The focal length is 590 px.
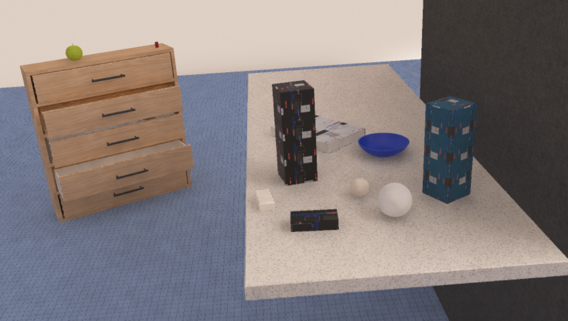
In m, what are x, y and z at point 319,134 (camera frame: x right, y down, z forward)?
(0.093, -0.068, 1.516)

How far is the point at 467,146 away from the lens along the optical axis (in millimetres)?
1159

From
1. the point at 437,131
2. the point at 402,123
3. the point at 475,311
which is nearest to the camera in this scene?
the point at 437,131

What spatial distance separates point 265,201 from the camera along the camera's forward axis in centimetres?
119.7

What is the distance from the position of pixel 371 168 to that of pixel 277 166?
21.8cm

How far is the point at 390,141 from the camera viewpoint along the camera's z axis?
1477 millimetres

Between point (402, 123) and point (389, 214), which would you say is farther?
point (402, 123)

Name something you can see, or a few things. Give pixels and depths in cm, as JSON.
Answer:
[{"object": "block", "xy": [264, 200], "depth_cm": 120.3}, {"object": "bowl", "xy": [383, 144], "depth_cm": 147.8}, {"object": "box", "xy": [295, 132], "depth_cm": 125.8}]

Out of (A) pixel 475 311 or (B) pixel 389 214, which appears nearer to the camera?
(B) pixel 389 214

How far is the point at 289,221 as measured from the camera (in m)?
1.15

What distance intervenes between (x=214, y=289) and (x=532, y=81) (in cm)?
154.4

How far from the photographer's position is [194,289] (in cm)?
242.1

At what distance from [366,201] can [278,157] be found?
23.9 centimetres

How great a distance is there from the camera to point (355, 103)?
1.82 m

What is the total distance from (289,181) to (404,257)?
1.215ft

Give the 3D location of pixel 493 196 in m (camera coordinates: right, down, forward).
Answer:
(0.428, 0.073, 1.199)

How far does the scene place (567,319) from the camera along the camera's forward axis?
4.144 feet

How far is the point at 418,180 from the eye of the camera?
1286 mm
